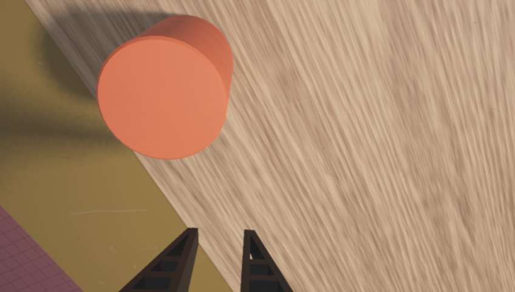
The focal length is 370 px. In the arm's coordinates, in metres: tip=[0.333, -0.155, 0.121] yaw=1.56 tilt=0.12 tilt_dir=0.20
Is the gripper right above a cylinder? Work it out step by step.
Cylinder: at (167, 88)
Where the gripper would land: (231, 138)
Offset right in the picture ≈ -0.021 m
Offset up in the picture ≈ 0.048 m
Picture right, in the arm's axes = (cos(yaw), sin(yaw)) = (cos(1.56), sin(1.56)) = (0.011, 1.000)
Picture up, in the arm's axes = (-sin(yaw), cos(yaw)) = (-1.000, 0.011)
Move = offset right × picture right + offset up × picture up = -0.021 × (0.011, 1.000) + 0.048 × (-1.000, 0.011) = (-0.048, -0.020) m
New position = tip + move = (0.333, -0.155) + (-0.048, -0.020) = (0.285, -0.175) m
Distance to move = √((-0.048)² + (-0.020)²) = 0.052 m
Lined up (within 0.02 m)? 0.052 ≥ 0.02, so no
